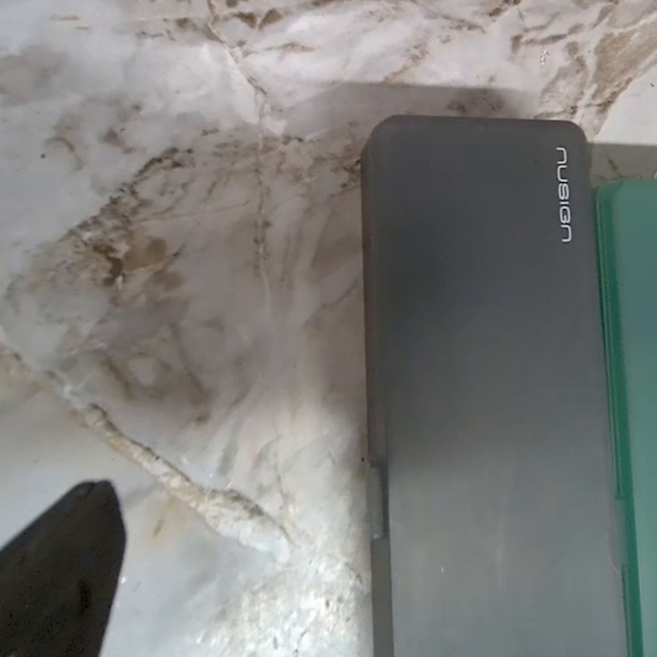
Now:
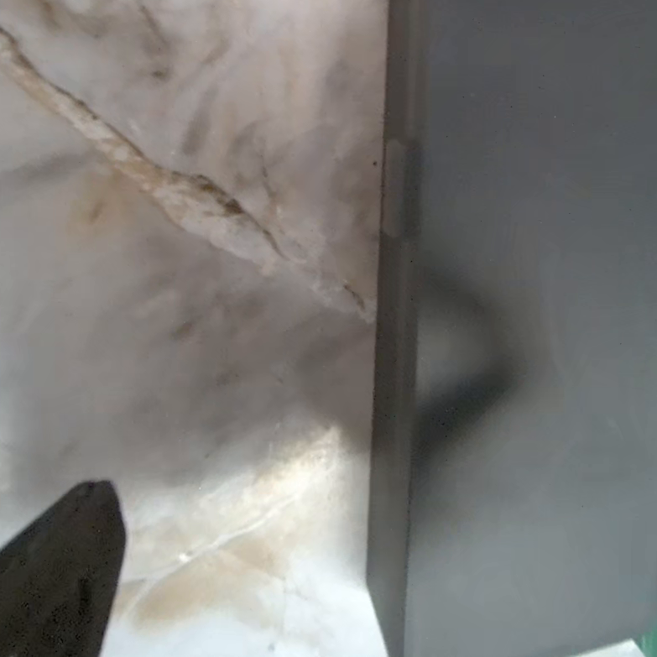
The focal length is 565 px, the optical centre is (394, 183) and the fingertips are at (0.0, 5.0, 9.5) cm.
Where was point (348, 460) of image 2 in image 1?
out of view
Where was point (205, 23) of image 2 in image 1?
[233, 375]
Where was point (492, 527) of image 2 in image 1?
out of view
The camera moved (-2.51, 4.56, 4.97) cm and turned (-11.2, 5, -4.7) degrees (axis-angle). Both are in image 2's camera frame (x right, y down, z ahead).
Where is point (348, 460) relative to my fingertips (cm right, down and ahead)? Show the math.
Match in image 1: out of view, so can't triangulate
Depth ≈ 13.2 cm
Right of the camera ≈ -1.1 cm
Down from the camera ≈ 6.0 cm
Offset = (right, down, depth) - fingertips = (-1.1, 6.0, 13.2) - (0.0, 5.0, 9.5) = (-1.1, 1.0, 3.7) cm
Between the fingers? no
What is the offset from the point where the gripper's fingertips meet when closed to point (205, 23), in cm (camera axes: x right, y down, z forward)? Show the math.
Match in image 1: (233, 375)
Lens distortion: small, but non-square pixels can throw off triangulation
Depth ≈ 11.5 cm
Right of the camera ≈ -3.8 cm
Down from the camera ≈ -3.1 cm
Offset = (right, down, depth) - fingertips = (-3.8, -3.1, 11.5) - (0.0, 5.0, 9.5) = (-3.8, -8.1, 2.0) cm
Between the fingers? no
